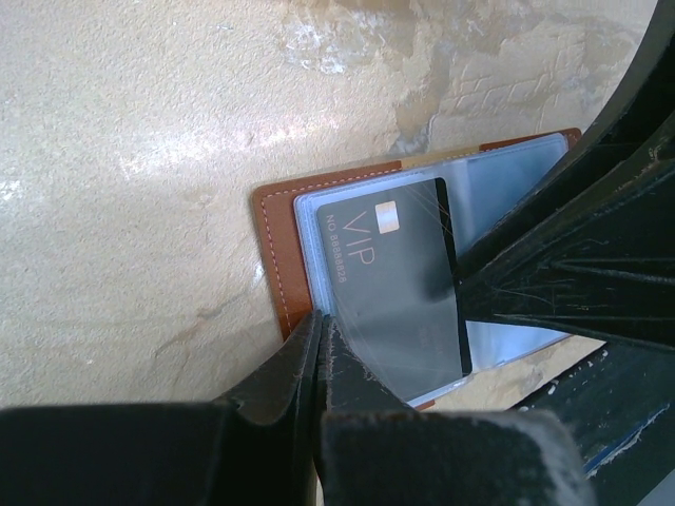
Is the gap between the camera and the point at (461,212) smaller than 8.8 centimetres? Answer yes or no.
No
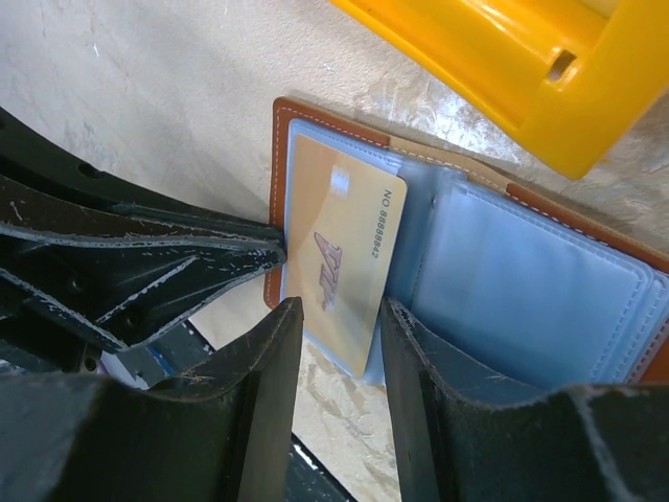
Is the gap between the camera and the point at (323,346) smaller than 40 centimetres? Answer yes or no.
Yes
